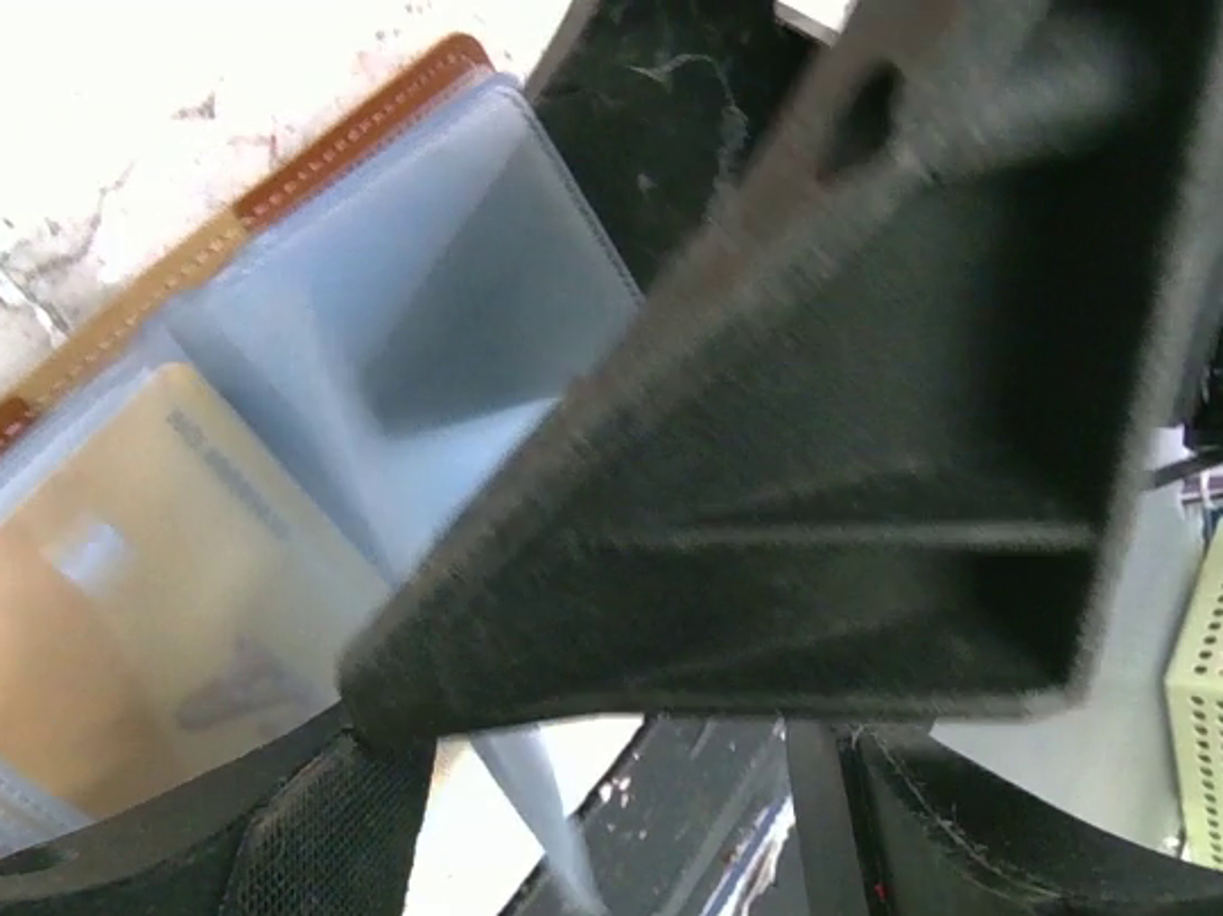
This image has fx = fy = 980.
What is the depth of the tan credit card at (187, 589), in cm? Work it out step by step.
Real size ~ 5.5 cm
Edge pixels: (7, 760), (296, 486)
Apparent size = sqrt((296 - 7)**2 + (760 - 486)**2) = 398 px
Depth = focal length * real size / apparent size = 980 * 5.5 / 398 = 13.5 cm
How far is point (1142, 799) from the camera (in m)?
0.66
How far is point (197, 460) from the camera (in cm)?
14.4
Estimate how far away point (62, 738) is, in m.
0.13
